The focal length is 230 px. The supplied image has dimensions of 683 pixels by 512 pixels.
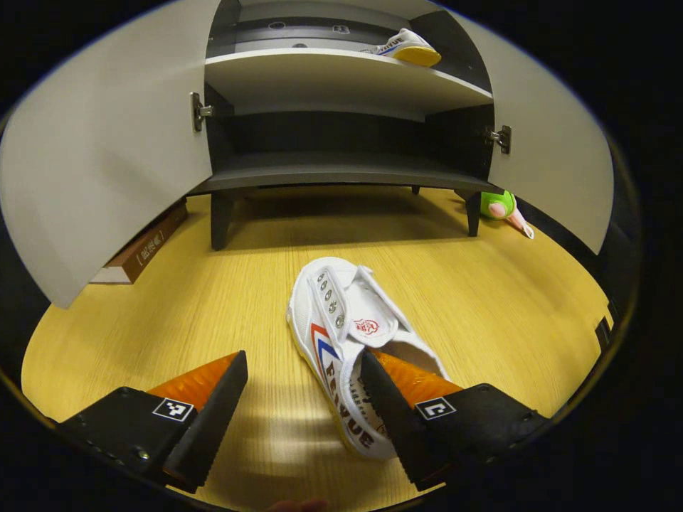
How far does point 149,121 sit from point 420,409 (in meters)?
0.296

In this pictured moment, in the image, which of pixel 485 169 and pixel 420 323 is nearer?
pixel 420 323

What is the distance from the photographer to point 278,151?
521 mm

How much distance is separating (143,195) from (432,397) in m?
0.259

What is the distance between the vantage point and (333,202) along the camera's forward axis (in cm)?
54.0

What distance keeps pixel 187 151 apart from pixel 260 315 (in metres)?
0.244

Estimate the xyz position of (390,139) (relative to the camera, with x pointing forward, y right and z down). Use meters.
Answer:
(0.573, 0.154, -0.383)

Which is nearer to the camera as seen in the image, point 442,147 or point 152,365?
point 152,365

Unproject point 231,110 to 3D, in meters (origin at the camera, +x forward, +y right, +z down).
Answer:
(0.394, -0.248, -0.405)

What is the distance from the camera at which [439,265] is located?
0.343m

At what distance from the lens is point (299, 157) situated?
43.6cm

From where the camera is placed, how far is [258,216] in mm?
459

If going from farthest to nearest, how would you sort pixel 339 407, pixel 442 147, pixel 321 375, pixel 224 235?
pixel 442 147, pixel 224 235, pixel 321 375, pixel 339 407

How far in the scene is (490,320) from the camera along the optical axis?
247 mm

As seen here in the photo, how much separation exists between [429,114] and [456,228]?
15.64 inches

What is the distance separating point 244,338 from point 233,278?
0.376 ft

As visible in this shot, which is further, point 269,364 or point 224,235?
point 224,235

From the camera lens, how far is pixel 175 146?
0.170 meters

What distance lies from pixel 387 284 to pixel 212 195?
1.012 ft

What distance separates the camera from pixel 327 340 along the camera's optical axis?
15.7 cm

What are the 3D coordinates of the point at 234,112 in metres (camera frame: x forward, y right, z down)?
(0.423, -0.255, -0.421)

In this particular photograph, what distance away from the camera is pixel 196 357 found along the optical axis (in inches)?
7.09

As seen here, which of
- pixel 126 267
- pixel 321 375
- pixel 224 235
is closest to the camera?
pixel 321 375
